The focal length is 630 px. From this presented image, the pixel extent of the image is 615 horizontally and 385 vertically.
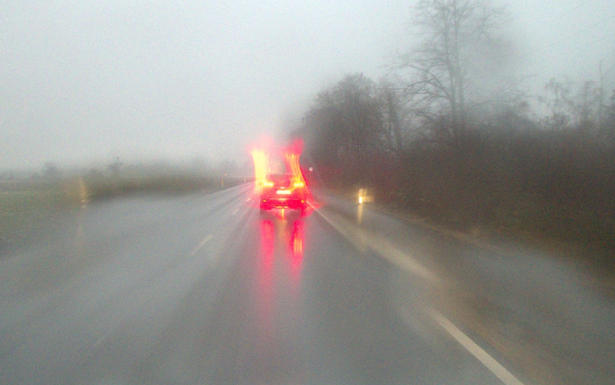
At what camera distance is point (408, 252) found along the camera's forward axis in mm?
13945

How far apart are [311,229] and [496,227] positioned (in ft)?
22.3

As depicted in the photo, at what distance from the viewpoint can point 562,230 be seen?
14839 millimetres

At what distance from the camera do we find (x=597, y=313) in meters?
8.07

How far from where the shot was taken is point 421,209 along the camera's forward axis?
27497 millimetres

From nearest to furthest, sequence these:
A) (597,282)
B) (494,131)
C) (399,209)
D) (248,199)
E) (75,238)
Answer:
(597,282)
(75,238)
(248,199)
(399,209)
(494,131)

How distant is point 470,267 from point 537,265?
1771 millimetres

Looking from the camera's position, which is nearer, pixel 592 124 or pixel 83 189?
pixel 592 124

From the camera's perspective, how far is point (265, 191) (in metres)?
22.6

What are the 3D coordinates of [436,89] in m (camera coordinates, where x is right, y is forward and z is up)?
(7.94, 38.91, 6.05)

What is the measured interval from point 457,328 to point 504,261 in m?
6.54

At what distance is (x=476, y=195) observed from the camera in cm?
2158

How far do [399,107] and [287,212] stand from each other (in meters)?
18.7

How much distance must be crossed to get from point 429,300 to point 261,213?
49.2 feet

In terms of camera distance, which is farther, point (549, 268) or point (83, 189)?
point (83, 189)

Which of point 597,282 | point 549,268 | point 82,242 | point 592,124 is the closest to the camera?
point 597,282

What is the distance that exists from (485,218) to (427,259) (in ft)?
26.9

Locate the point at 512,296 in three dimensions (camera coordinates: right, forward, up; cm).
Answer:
(289, 904, -139)

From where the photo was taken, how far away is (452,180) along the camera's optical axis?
23.4 metres

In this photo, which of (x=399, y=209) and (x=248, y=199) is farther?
(x=399, y=209)

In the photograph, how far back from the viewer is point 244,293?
27.3ft

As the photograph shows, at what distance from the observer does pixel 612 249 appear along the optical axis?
12.5 meters

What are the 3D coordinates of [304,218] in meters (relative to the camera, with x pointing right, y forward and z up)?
(-0.11, 22.64, -0.90)
